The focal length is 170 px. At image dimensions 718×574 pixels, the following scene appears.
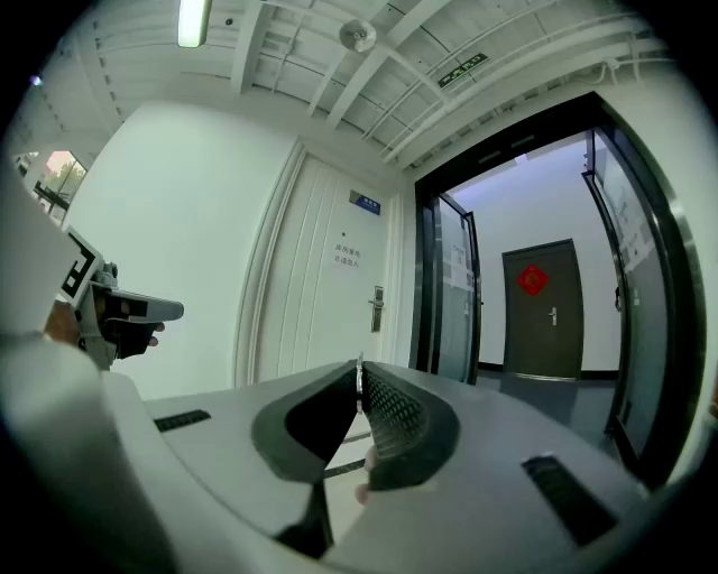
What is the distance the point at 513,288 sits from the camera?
2.495 meters

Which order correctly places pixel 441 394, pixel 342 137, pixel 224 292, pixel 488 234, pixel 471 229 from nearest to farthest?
pixel 441 394 → pixel 224 292 → pixel 342 137 → pixel 471 229 → pixel 488 234

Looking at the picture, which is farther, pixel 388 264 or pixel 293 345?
pixel 388 264

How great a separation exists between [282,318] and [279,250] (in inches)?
14.73

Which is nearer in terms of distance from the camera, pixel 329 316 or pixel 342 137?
pixel 329 316

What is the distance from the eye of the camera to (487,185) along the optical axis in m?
3.086

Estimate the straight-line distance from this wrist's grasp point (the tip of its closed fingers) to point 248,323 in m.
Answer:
0.834

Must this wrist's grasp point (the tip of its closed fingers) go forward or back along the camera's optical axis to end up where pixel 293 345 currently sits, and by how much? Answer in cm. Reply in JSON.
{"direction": "forward", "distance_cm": 75.1}

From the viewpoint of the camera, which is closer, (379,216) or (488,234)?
(379,216)

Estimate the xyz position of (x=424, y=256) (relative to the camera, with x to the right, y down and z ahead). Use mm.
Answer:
(540, -229, 1366)

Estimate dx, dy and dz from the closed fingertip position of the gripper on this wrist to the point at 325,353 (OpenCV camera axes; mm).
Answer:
(-198, 365, 844)

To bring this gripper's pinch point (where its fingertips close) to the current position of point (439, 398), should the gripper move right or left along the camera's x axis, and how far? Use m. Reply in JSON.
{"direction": "right", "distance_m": 0.040}

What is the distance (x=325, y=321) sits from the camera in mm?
976

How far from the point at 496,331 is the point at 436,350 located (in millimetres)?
2464

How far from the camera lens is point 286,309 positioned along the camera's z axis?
0.863m

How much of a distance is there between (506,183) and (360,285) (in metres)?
4.215

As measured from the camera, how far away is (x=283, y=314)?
85.2 cm

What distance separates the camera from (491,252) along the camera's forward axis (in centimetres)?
293.5

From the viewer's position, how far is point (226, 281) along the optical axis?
2.265 feet

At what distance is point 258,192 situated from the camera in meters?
0.806

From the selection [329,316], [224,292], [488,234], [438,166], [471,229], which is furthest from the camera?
[488,234]

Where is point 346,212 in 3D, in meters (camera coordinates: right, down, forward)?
(-0.101, -0.498, 1.135)

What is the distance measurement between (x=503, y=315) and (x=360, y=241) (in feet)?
10.276

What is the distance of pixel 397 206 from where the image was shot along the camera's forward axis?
4.487 ft

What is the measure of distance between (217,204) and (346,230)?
786 millimetres

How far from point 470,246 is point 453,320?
3.029 feet

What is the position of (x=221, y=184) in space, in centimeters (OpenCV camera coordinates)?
(-75.8, -54.1, 69.2)
